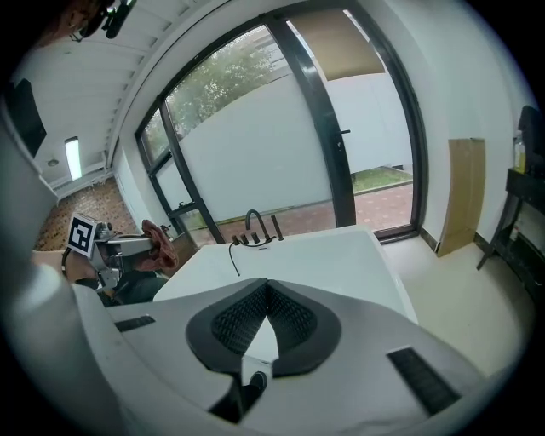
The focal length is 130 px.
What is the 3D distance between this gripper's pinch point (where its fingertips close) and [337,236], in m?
0.725

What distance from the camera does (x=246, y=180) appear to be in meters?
1.230

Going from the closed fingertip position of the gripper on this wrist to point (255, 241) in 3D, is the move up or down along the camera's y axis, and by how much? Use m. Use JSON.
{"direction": "down", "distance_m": 0.139}

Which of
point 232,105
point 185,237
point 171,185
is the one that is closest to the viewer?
point 232,105

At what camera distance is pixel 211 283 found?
1.027m

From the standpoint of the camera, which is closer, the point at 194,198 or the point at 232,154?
the point at 232,154

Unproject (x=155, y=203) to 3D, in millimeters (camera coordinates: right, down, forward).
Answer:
(-1825, -184, 1620)

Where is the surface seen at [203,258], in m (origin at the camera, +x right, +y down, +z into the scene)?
(-0.604, 0.394, 1.048)

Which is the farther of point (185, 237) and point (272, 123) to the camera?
point (185, 237)

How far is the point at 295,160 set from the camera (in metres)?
1.027

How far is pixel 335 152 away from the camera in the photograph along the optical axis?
89.3cm

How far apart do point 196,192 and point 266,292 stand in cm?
166.6

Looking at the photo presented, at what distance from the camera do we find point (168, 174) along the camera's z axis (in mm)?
1474

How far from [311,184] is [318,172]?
0.387ft

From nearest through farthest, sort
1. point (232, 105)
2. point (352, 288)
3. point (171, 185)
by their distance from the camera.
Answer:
1. point (352, 288)
2. point (232, 105)
3. point (171, 185)

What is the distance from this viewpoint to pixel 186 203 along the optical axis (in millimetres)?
1582

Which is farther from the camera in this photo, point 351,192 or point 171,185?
point 171,185

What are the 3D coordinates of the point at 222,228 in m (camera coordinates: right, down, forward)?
(-0.637, 0.183, 1.626)

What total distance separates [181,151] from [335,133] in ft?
5.390

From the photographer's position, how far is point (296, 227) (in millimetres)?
1306

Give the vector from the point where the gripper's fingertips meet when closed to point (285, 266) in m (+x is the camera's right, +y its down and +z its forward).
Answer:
(0.112, 0.324, 0.779)

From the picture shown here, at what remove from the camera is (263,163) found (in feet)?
3.638

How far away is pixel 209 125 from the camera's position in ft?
3.504

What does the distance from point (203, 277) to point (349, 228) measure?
119.2cm

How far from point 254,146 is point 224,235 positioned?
3.878 ft

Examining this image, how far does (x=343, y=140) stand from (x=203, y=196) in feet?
5.165

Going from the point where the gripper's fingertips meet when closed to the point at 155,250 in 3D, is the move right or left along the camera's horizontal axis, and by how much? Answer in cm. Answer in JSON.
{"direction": "left", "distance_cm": 24.8}
